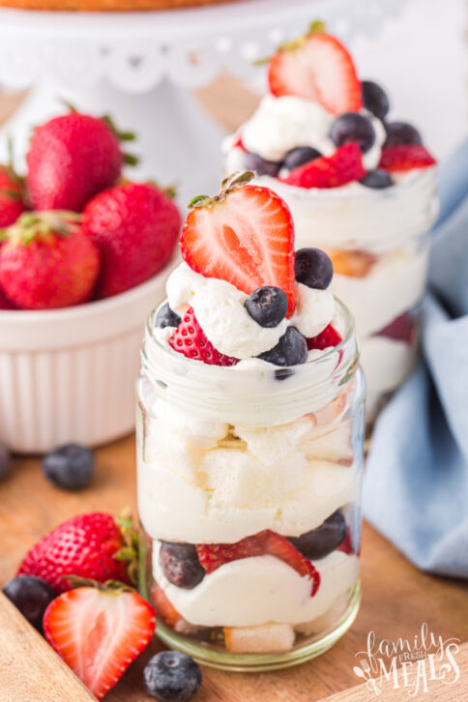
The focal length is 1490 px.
How far are the strawberry slice on top at column 243, row 237 and the surface at column 248, row 65 from each other?

22.2 centimetres

If I drew a straight line from the second mason jar dessert at column 249, row 443 to the blueberry at column 322, row 537, how long would it be?

4.2 centimetres

Tell me: the surface at column 90, row 214 or the blueberry at column 322, row 537, which is nearer the camera?

The blueberry at column 322, row 537

please estimate depth for the strawberry with green stem at column 85, row 551

50.6 centimetres

Find the distance between the second mason jar dessert at column 249, row 443 and the camera.

44.7 centimetres

What is the distance between the camera and the strawberry slice on top at column 243, row 237?

44.7 centimetres

